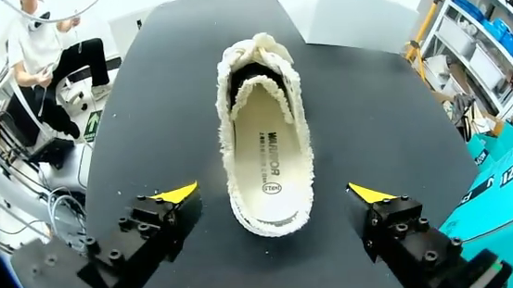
If a horizontal line sweeps up the photo from its bottom edge, which would it touch first, the cream insole or the white fleece-lined shoe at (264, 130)?
the cream insole
Which of the white fleece-lined shoe or the cream insole has the larger y coordinate if y increases upward in the image?
the white fleece-lined shoe
